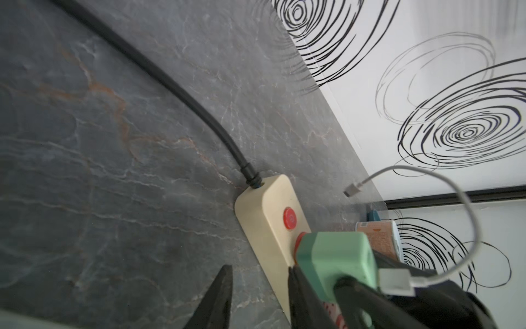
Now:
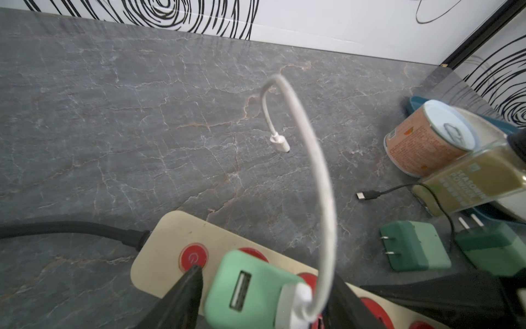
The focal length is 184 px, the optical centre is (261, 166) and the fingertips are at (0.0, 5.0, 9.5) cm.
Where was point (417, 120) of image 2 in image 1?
[385, 227]
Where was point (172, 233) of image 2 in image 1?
[285, 191]
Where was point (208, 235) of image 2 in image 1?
[298, 209]
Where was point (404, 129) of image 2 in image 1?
[374, 226]
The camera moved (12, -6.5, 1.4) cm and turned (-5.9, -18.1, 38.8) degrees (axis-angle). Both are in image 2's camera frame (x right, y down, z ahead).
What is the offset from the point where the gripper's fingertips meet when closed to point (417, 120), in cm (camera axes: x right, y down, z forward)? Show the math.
Match in image 1: (385, 227)
Lens distortion: small
Corrected for the turn = (385, 227) rotated by (5.9, 18.1, -38.8) degrees = (503, 80)
Disparity in x = 503 - 417 = 86 px
Pixels from centre = 503 - 261 = 242 px
Depth = (focal length * move right - pixels from centre * move ahead) / disparity = (184 * 12 - 242 * 1.4) / 86 = (2208 - 338.8) / 86 = 1869.2 / 86 = 21.7 cm
Right of the camera ~ 18.5 cm
Down from the camera ~ -5.1 cm
Offset = (right, down, depth) - fingertips = (18.5, -5.1, 21.7) - (0.0, 5.0, 9.5) = (18.5, -10.1, 12.2) cm
Between the fingers? no
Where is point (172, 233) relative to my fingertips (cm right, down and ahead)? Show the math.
Match in image 1: (285, 191)
Lens distortion: small
Corrected for the turn = (285, 191) rotated by (5.9, 18.1, -38.8) degrees = (349, 132)
Disparity in x = 349 - 172 = 177 px
Pixels from centre = 349 - 261 = 88 px
Depth = (focal length * move right - pixels from centre * move ahead) / disparity = (184 * 12 - 88 * 1.4) / 177 = (2208 - 123.2) / 177 = 2084.8 / 177 = 11.8 cm
Right of the camera ~ -5.7 cm
Down from the camera ~ 4.0 cm
Offset = (right, down, depth) - fingertips = (-5.7, 4.0, 11.8) - (0.0, 5.0, 9.5) = (-5.7, -1.0, 2.3) cm
Between the fingers? no
